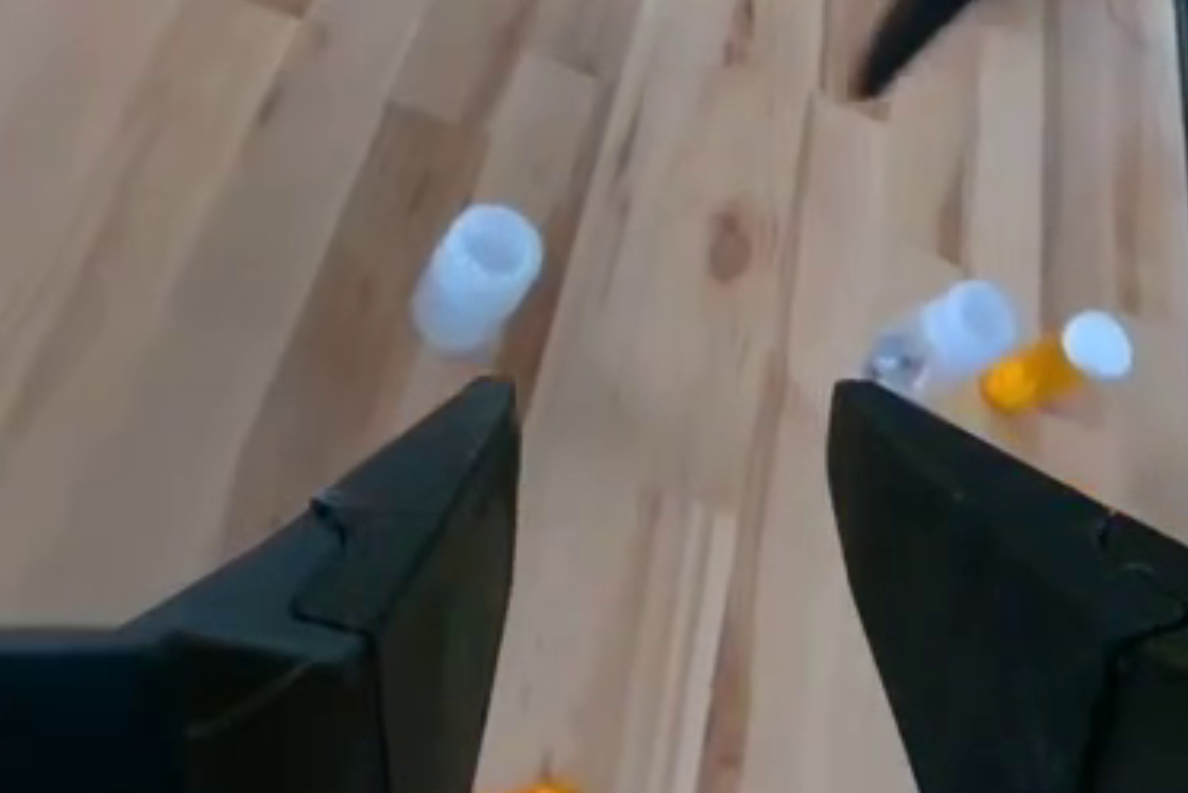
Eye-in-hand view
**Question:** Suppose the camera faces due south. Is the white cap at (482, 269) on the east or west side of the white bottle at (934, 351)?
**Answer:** east

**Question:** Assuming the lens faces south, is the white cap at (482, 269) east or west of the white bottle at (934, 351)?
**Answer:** east

